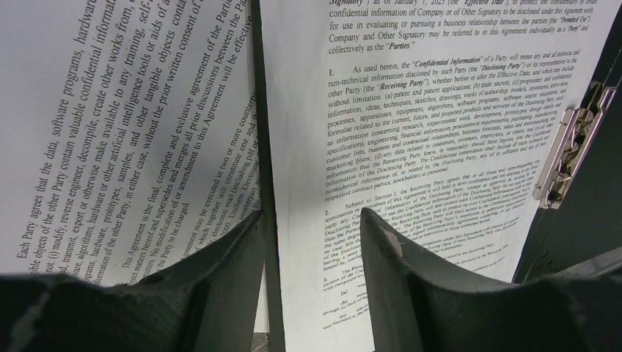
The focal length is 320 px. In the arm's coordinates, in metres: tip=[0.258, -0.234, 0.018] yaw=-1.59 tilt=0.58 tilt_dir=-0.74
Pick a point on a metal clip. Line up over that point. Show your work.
Metal clip: pixel (582, 119)
Going straight down, the gripper lands at: (304, 206)
Error right in the image: about 0.201 m
Error up in the image: about 0.022 m
Image right, in the arm's axes = (cos(yaw), sin(yaw)) = (cos(-1.59), sin(-1.59)) = (-0.019, -1.000)
Image up, in the arm's axes = (-sin(yaw), cos(yaw)) = (1.000, -0.019)
Move = error right * image right + error up * image up = 0.201 * (-0.019, -1.000) + 0.022 * (1.000, -0.019) = (0.018, -0.201) m
Goal = tip + move = (0.258, -0.234) + (0.018, -0.201) = (0.276, -0.435) m
Length of the move = sqrt(0.018^2 + (-0.201)^2) = 0.202 m
Lined up before moving (within 0.02 m)? 0.202 >= 0.02, so no
